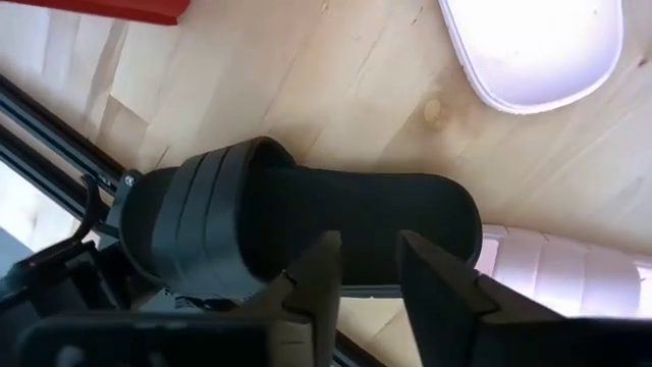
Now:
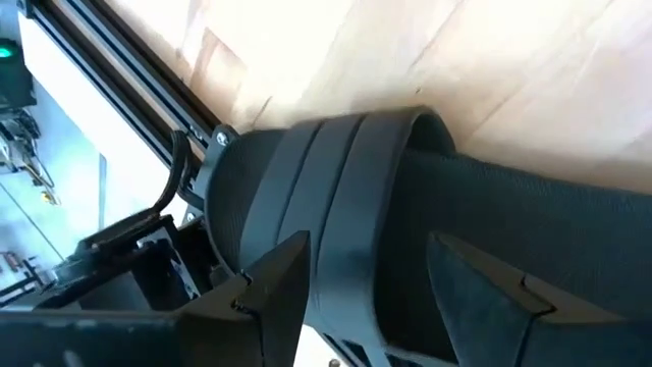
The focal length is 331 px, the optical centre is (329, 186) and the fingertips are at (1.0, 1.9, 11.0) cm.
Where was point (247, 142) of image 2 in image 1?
[149, 180]
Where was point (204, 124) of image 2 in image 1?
[111, 172]
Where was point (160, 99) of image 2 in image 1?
[68, 156]
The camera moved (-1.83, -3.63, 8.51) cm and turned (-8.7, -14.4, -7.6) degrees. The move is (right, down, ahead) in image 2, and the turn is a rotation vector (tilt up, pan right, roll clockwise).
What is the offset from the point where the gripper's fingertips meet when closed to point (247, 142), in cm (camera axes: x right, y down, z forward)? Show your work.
Match in image 1: (149, 180)
Lens distortion: small
With the camera's turn undone = (149, 180) rotated by (8.7, 14.4, 7.6) degrees = (249, 115)
Disparity in y = 115 - 142 = -27 px
Pixels from centre = 115 - 186 = -71 px
Depth = (focal length × move down - pixels from centre × move ahead) / disparity = (331 × (-3.63) - (-71) × 8.51) / (-27) = (-1201.53 - (-604.21)) / (-27) = -597.32 / (-27) = 22.1 cm
Right of the camera = (x - centre x) × depth / focal length = (247 - 329) × 22.1 / 331 = -5.5 cm
Down from the camera = (y - centre y) × depth / focal length = (142 - 186) × 22.1 / 331 = -2.9 cm
Offset = (right, down, depth) - fingertips = (-5.5, -2.9, 22.1) - (1.0, 1.9, 11.0) = (-6.5, -4.8, 11.1) cm
Is that point where the fingertips would close? no
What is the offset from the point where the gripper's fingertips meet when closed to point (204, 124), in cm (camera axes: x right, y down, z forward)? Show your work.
Match in image 1: (111, 172)
Lens distortion: small
With the camera's turn undone = (111, 172) rotated by (8.7, 14.4, 7.6) degrees = (218, 104)
Disparity in y = 104 - 124 = -20 px
Pixels from centre = 104 - 186 = -82 px
Depth = (focal length × move down - pixels from centre × move ahead) / disparity = (331 × (-3.63) - (-82) × 8.51) / (-20) = (-1201.53 - (-697.82)) / (-20) = -503.71 / (-20) = 25.2 cm
Right of the camera = (x - centre x) × depth / focal length = (204 - 329) × 25.2 / 331 = -9.5 cm
Down from the camera = (y - centre y) × depth / focal length = (124 - 186) × 25.2 / 331 = -4.7 cm
Offset = (right, down, depth) - fingertips = (-9.5, -4.7, 25.2) - (1.0, 1.9, 11.0) = (-10.5, -6.6, 14.2) cm
Is that point where the fingertips would close? no
